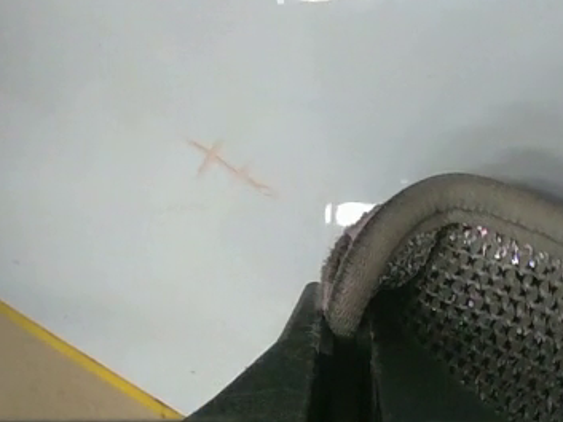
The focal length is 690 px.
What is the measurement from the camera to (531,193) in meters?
0.116

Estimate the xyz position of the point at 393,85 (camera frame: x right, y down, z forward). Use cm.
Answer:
(2.1, -2.4, 13.0)

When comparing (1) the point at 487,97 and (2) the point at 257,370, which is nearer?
(2) the point at 257,370

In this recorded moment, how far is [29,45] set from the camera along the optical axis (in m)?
0.201

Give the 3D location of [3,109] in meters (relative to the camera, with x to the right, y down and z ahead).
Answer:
(-0.084, -0.031, 0.222)

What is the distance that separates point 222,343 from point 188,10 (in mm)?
89

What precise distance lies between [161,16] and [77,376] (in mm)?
151

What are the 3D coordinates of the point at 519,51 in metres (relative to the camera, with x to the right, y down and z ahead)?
(0.040, -0.027, 0.112)

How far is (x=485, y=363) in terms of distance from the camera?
122 mm

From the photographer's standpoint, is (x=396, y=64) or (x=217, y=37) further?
(x=217, y=37)

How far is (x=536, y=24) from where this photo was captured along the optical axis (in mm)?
109

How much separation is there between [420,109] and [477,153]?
0.54 inches

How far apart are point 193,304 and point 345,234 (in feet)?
0.270

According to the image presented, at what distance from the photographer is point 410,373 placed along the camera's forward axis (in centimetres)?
9.2

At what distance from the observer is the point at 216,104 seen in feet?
0.530

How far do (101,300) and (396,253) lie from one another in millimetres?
133

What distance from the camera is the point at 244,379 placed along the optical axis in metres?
0.092

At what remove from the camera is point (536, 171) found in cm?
11.7

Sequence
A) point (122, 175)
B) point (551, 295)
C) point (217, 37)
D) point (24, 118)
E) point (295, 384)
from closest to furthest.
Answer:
point (295, 384) → point (551, 295) → point (217, 37) → point (122, 175) → point (24, 118)

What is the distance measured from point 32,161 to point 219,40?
0.096 meters

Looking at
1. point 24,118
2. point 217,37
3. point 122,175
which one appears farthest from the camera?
point 24,118

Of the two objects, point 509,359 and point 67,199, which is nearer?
point 509,359

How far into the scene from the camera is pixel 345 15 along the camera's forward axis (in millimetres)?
131
